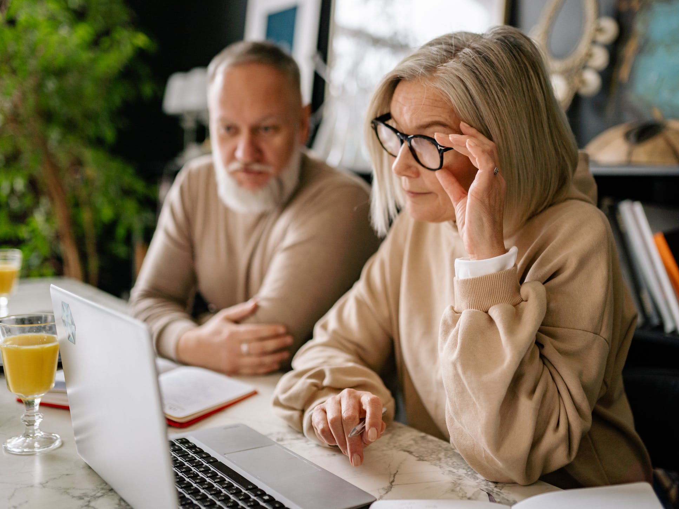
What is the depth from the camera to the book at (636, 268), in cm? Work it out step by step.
Edge pixels: (615, 213), (657, 327)
Actual span across the line of sight ≈ 34.4 cm
Apparent span = √((657 − 615)² + (327 − 213)²) = 121 px
Focal length ≈ 610 px
Depth = focal length × actual span / apparent span = 610 × 34.4 / 121 = 173.4 cm
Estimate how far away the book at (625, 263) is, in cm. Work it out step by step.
Edge pixels: (604, 197), (644, 325)
Actual span across the line of sight ≈ 38.3 cm
Apparent span = √((644 − 604)² + (325 − 197)²) = 134 px
Depth = focal length × actual span / apparent span = 610 × 38.3 / 134 = 174.4 cm
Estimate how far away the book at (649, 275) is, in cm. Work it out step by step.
Edge pixels: (621, 201), (668, 332)
Actual span across the line of sight ≈ 39.1 cm
Apparent span = √((668 − 621)² + (332 − 201)²) = 139 px
Depth = focal length × actual span / apparent span = 610 × 39.1 / 139 = 171.6 cm
